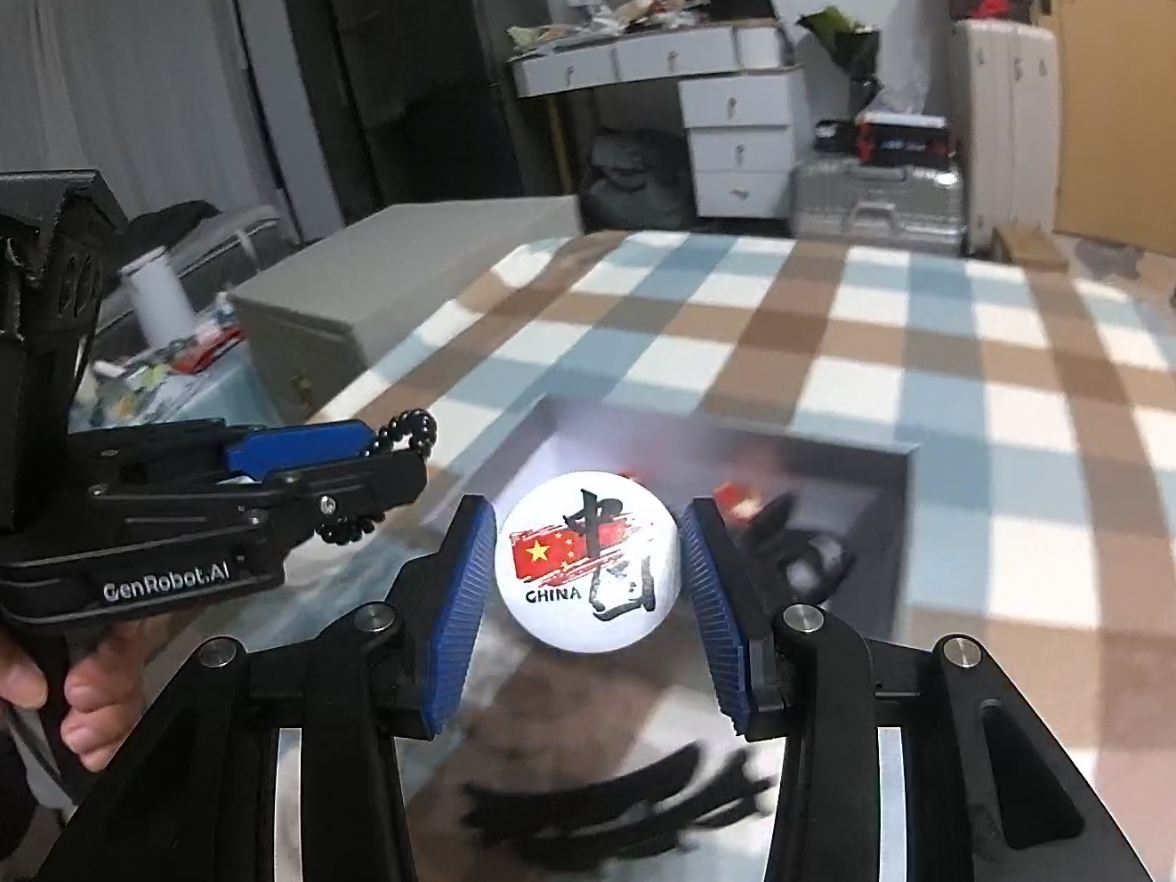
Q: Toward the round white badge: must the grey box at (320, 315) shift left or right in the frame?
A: right
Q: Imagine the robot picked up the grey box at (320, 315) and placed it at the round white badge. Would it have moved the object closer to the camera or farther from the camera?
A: closer
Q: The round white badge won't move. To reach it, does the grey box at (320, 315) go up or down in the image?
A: down
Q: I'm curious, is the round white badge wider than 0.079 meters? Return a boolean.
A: false
